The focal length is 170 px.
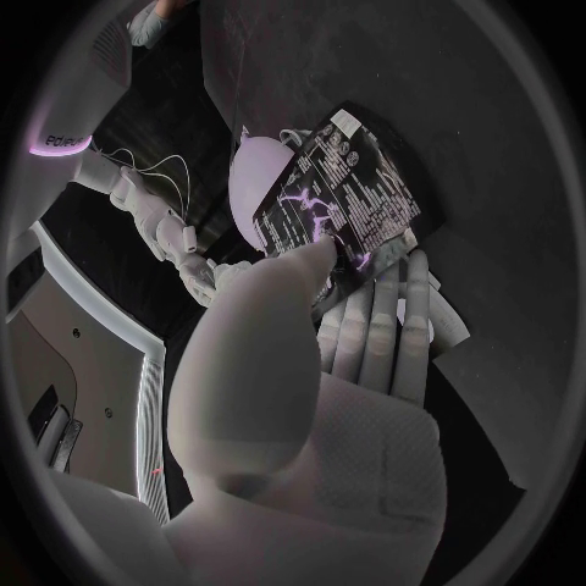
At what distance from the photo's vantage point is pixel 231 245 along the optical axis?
138.2cm

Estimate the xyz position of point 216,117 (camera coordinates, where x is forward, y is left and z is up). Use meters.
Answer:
(0.845, 0.548, 0.992)

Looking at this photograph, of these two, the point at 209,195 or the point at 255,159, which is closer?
the point at 255,159

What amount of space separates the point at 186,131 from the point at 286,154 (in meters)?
1.17

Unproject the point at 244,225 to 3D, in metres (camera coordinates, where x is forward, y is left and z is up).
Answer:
(0.269, 0.086, 0.094)

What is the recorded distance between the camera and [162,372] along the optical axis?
3.940 ft

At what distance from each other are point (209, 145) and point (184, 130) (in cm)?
20.7

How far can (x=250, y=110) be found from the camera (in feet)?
1.00

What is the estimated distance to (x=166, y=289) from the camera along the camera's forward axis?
1244 mm

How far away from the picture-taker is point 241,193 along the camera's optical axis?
0.25 metres

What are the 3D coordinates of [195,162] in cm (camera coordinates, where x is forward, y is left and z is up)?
(93.9, 71.5, 75.8)

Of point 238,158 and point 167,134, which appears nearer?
point 238,158

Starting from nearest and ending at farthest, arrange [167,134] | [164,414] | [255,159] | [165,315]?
[255,159]
[167,134]
[164,414]
[165,315]

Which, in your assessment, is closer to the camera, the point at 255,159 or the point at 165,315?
the point at 255,159

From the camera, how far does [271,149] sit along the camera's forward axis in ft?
0.76

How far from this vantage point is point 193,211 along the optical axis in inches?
43.19

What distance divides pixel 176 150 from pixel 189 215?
412mm

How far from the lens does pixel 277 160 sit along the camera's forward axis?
23.4cm

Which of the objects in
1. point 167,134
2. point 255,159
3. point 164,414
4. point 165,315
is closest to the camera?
point 255,159

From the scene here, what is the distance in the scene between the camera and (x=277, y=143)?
0.783ft

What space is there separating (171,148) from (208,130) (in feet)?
0.92

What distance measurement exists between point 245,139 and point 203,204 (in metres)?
1.13

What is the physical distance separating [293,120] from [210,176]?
1.13 m
